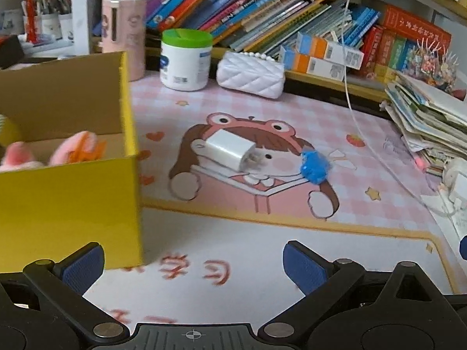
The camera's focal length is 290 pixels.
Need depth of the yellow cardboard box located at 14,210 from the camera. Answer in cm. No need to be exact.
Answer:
17 cm
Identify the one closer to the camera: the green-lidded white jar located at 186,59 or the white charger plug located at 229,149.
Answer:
The white charger plug
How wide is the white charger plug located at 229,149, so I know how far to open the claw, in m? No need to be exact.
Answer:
0.06 m
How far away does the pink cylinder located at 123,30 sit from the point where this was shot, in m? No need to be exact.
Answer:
0.46 m
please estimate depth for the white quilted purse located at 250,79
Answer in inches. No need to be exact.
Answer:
20 in
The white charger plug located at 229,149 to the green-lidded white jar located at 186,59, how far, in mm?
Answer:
218 mm
